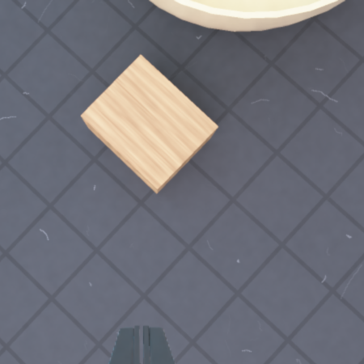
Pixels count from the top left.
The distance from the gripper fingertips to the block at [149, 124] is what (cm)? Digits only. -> 14
